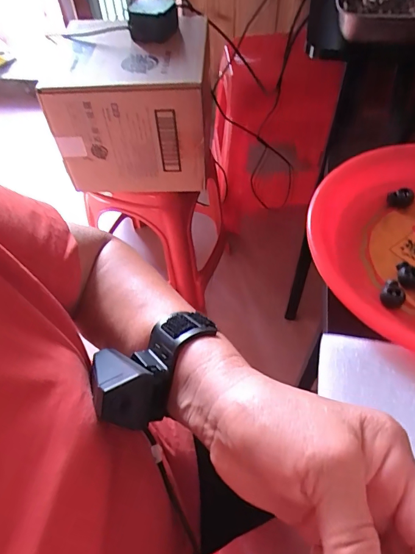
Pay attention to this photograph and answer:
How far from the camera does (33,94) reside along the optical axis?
164.8 centimetres

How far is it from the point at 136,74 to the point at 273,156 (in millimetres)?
455

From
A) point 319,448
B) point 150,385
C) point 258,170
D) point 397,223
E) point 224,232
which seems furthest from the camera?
point 224,232

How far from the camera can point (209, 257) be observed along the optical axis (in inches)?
52.32

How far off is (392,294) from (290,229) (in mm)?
893

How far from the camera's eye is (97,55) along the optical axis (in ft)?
2.452

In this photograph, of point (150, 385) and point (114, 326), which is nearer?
point (150, 385)

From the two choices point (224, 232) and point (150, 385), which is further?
point (224, 232)

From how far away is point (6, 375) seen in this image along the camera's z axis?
7.83 inches

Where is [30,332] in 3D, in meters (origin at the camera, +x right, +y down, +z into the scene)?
(-0.103, 0.033, 0.229)

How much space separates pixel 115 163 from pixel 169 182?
11.0 cm

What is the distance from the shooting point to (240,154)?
1.073 meters

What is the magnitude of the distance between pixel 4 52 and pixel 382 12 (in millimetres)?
1789

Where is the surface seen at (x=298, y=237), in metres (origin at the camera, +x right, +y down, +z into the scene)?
(0.266, -0.114, 1.178)

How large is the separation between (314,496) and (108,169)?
725 mm

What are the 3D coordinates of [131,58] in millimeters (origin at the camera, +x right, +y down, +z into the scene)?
(-132, -381, 709)

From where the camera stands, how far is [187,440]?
0.411 m

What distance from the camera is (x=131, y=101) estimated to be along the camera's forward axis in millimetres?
671

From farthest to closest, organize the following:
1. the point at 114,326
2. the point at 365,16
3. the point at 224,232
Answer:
1. the point at 224,232
2. the point at 365,16
3. the point at 114,326

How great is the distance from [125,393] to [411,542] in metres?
0.151

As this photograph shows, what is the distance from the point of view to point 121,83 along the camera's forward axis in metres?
0.670

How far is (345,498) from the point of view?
16.0 centimetres

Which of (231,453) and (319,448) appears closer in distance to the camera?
(319,448)
